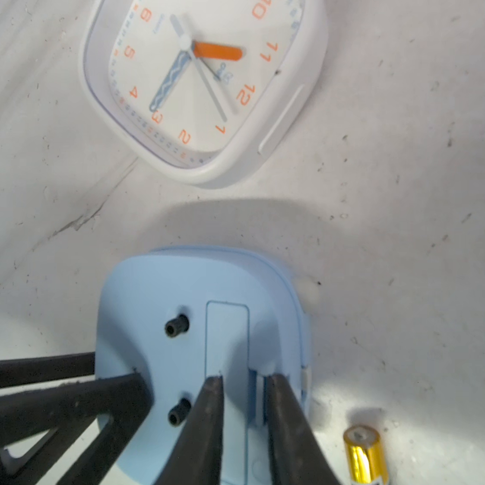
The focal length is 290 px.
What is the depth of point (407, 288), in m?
0.12
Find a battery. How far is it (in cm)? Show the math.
Location: (364, 446)
Edges: (348, 462), (384, 455)
Apparent size = √((384 - 348)² + (462 - 455)²) = 37 px
Actual size ≈ 1.3 cm
Distance = focal length × actual size / apparent size = 290 × 1.3 / 37 = 10.2 cm
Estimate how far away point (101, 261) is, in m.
0.18
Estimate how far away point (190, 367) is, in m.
0.11
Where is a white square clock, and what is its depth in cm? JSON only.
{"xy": [202, 52], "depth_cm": 11.8}
